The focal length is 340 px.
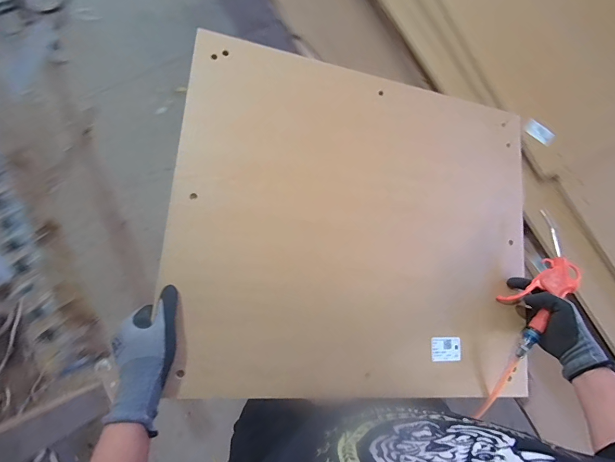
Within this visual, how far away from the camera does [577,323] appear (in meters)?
0.560

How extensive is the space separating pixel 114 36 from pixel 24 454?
1.829m

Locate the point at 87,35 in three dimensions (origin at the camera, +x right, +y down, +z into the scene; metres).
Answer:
(-1.075, -0.956, 1.650)

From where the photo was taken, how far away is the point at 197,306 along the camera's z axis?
1.605 feet

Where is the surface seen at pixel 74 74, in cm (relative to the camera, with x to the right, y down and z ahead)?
(-112.5, -75.8, 163.5)

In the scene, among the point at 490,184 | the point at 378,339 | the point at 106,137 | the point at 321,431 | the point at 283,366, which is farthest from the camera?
the point at 106,137

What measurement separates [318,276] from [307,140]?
23.7 centimetres

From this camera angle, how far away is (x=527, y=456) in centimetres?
25.7

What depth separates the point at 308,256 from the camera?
57.3 centimetres

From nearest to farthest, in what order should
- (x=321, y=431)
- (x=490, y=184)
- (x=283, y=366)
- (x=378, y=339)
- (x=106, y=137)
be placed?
(x=321, y=431) → (x=283, y=366) → (x=378, y=339) → (x=490, y=184) → (x=106, y=137)

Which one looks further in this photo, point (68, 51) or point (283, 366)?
point (68, 51)

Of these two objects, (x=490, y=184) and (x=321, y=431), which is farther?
(x=490, y=184)

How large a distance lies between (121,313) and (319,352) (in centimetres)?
120.3

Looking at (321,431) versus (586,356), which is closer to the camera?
(321,431)

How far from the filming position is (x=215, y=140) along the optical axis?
1.796 feet

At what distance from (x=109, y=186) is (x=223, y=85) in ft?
3.896

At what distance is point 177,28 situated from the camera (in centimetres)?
183.3

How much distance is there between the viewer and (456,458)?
0.270m

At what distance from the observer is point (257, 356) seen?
0.508 metres

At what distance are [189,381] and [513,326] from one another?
0.582 metres

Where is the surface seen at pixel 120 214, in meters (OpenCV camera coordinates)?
(-0.819, -0.074, 1.487)

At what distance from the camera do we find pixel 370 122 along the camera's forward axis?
624 millimetres

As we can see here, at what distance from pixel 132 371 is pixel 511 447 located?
0.397 m
